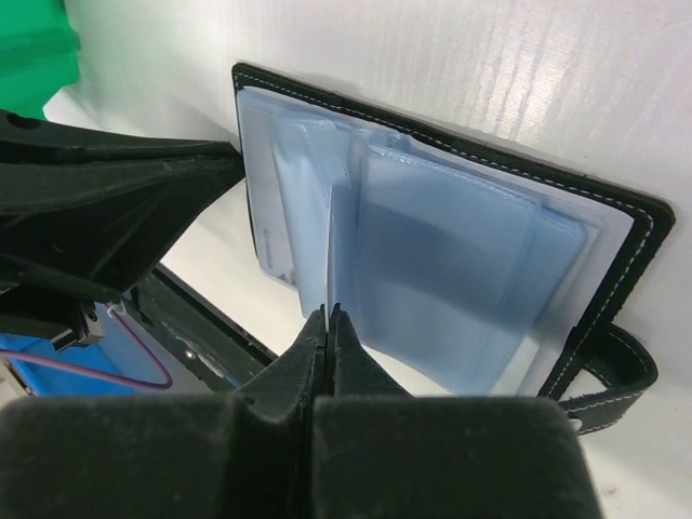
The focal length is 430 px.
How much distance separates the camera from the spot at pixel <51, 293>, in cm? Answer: 17.2 cm
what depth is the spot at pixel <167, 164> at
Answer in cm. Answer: 16.8 cm
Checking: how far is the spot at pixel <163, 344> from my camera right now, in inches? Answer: 18.4 in
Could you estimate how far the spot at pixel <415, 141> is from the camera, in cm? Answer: 13.0 cm
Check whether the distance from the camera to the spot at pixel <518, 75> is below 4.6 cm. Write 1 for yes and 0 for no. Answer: 0
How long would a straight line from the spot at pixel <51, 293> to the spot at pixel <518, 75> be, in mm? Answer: 187 mm
